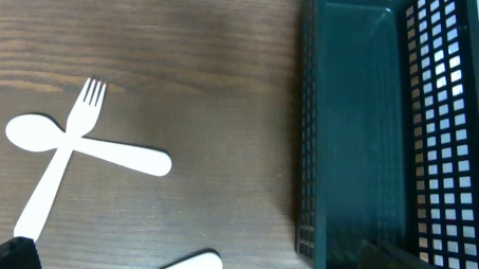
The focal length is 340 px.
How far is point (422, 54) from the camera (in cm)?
31.7
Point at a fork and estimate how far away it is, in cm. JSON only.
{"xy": [84, 113], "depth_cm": 33.1}
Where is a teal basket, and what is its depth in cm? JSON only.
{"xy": [399, 189], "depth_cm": 32.3}
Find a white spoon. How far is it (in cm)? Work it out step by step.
Pixel: (35, 133)
Opposite edges: (7, 127), (170, 159)
Span in pixels = √((170 − 7)² + (159 − 127)²) = 166 px
Actual span ≈ 15.8 cm
Distance = focal length × actual span ÷ span in pixels = 340 × 15.8 ÷ 166 = 32.4 cm
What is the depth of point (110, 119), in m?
0.33
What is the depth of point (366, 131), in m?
0.34
